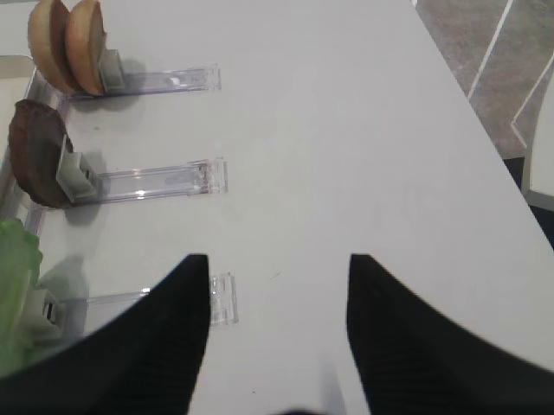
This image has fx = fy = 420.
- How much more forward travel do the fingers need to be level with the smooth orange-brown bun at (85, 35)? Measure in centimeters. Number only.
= 32.9
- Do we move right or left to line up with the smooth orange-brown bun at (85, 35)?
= left
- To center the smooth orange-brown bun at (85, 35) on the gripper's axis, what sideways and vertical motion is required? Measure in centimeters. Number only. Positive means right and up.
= [-18.2, 6.0]
